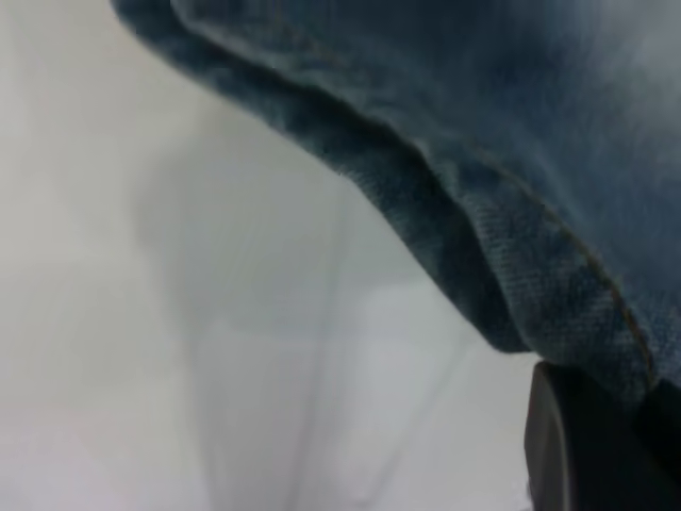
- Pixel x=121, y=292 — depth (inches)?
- 10.0 inches
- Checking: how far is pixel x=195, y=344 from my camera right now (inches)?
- 10.5 inches
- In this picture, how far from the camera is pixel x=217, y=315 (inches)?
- 10.3 inches
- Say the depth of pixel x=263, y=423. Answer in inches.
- 11.1 inches
